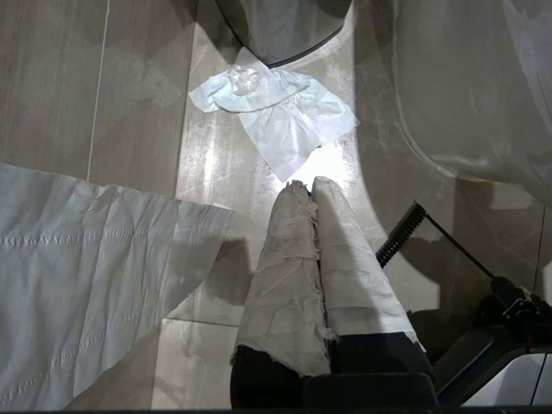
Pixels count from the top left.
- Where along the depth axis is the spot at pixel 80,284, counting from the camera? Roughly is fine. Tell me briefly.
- That's 155 mm.
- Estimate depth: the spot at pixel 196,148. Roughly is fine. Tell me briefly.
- Approximately 608 mm.
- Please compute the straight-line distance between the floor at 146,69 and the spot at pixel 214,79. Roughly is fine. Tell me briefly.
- Roughly 179 mm.
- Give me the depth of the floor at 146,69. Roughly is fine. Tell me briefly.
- The camera is 437 mm from the floor at 146,69.
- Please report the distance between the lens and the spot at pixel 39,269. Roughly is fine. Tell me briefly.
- Close to 125 mm.
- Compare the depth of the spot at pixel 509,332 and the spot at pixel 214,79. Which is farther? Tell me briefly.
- The spot at pixel 214,79 is further away.
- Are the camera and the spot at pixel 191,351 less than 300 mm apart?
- No
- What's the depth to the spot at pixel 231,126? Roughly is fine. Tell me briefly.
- About 608 mm from the camera.
